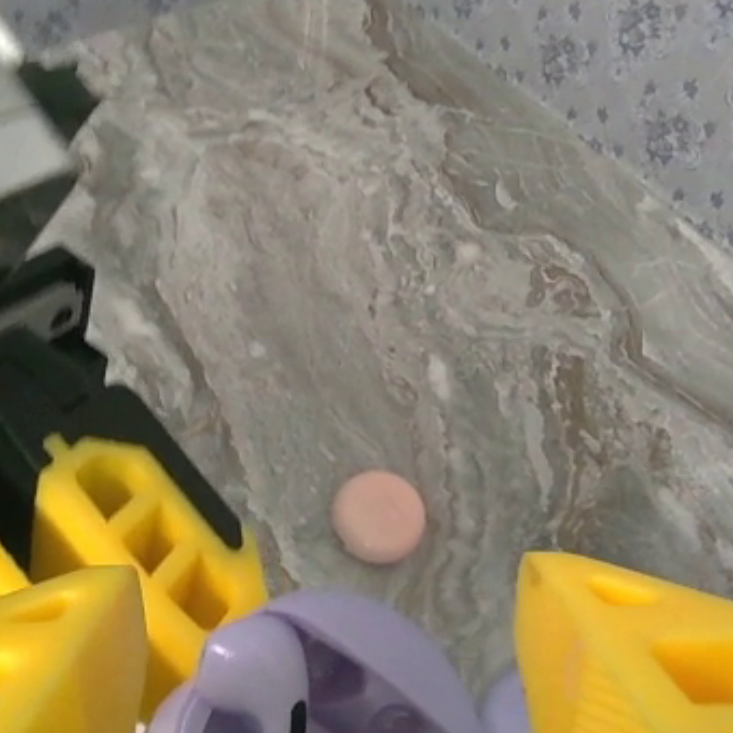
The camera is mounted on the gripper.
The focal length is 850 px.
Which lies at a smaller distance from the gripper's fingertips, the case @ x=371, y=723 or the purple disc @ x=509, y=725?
case
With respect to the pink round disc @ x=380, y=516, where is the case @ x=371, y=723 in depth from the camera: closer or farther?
closer
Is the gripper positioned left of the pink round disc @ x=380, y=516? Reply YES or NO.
YES.
